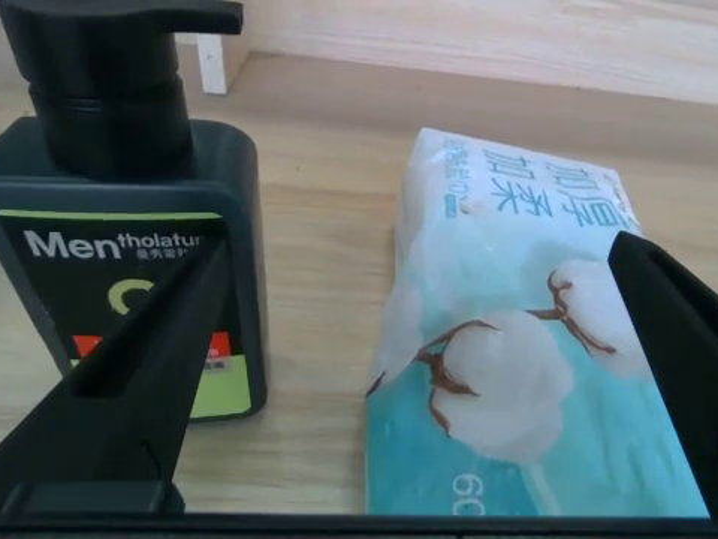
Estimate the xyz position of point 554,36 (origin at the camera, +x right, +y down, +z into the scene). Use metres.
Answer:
(0.167, -0.199, 0.406)

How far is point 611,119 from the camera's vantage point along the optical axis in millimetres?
399

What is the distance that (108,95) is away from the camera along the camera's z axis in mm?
94

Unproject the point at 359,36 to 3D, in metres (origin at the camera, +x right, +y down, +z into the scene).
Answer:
(0.001, -0.203, 0.426)

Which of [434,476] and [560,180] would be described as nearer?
[434,476]

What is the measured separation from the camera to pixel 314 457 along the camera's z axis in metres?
0.175

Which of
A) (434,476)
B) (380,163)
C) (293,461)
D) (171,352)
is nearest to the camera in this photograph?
(171,352)

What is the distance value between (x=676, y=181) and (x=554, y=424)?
11.94 inches

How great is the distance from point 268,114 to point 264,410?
0.790 ft

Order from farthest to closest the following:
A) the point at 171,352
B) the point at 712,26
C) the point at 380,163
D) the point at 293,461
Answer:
1. the point at 712,26
2. the point at 380,163
3. the point at 293,461
4. the point at 171,352

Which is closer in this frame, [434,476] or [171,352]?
[171,352]

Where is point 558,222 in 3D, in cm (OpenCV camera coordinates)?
(7.4, -1.7, 17.6)

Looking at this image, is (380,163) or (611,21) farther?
(611,21)

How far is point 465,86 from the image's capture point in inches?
16.59

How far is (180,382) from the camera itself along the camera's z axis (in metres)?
0.092

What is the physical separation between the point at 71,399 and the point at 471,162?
0.569ft

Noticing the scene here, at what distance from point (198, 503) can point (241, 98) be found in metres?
0.300

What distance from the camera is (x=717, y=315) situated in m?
0.088

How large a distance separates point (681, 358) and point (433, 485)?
0.064m

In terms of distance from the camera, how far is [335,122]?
0.358m

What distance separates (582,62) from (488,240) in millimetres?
340

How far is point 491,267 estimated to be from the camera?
16.0cm

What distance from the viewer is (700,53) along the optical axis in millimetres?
402
